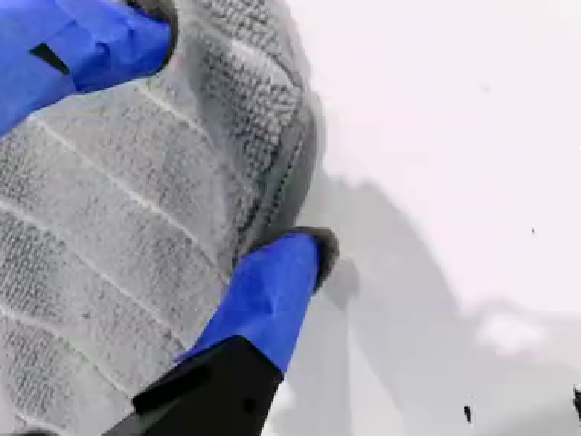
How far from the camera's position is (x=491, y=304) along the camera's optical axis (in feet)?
0.499

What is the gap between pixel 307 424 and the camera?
0.185 m

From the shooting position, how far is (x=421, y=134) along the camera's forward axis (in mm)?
153

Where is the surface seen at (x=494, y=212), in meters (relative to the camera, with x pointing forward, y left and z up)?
(0.148, -0.045, 0.001)

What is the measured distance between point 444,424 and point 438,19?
0.307 feet

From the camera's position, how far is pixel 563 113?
0.447 feet

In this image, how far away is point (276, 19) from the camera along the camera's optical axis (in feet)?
0.534

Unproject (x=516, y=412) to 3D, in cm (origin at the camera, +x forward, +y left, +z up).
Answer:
(15.4, -5.0, -4.3)

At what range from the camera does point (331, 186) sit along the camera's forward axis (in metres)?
0.168

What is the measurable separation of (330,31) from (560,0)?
0.173 feet

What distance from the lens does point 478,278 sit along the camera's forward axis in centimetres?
15.3

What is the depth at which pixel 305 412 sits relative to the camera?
0.605 ft

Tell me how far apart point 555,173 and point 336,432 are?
87 millimetres

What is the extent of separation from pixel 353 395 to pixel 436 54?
0.087m

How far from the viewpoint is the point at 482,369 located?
6.14 inches

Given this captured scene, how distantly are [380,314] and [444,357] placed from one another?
0.059 feet

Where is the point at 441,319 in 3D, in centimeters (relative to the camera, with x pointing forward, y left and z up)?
(15.9, -3.5, -2.3)
